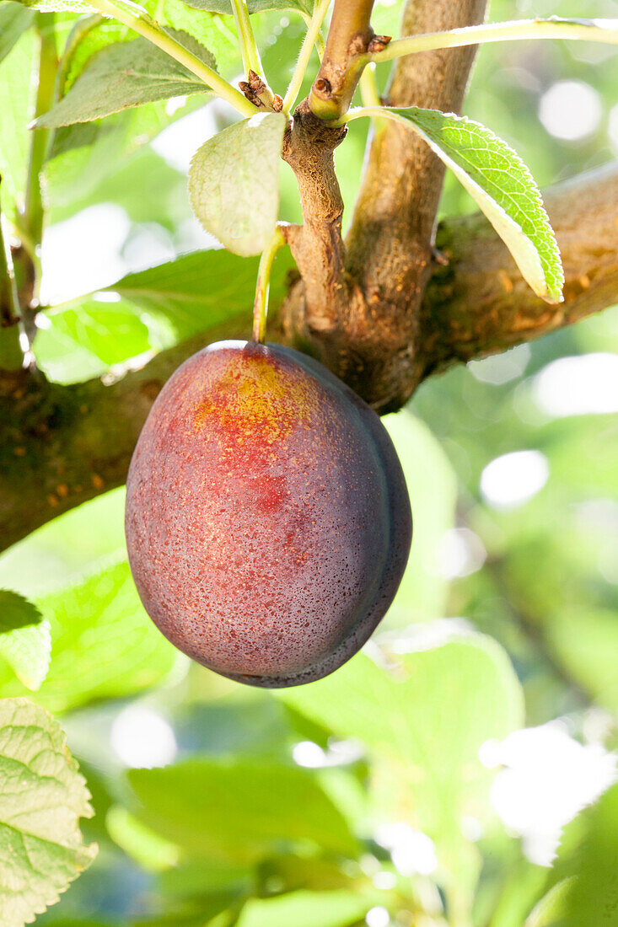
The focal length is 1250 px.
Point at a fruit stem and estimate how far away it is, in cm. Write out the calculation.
Location: (265, 285)
Opposite edges: (255, 341), (276, 225)
Size in the image = √((276 − 255)² + (341 − 225)²) = 118 px
True size ≈ 1.8 cm
Depth = focal length × true size ÷ size in the image = 1250 × 1.8 ÷ 118 = 19.1 cm
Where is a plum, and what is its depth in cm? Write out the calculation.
Location: (265, 513)
Opposite edges: (242, 341), (289, 683)
Size in the image = √((289 − 242)² + (683 − 341)²) = 345 px
True size ≈ 5.0 cm
Depth = focal length × true size ÷ size in the image = 1250 × 5.0 ÷ 345 = 18.1 cm
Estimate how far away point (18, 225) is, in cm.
24.5
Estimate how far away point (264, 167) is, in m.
0.141
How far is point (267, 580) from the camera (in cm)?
17.6
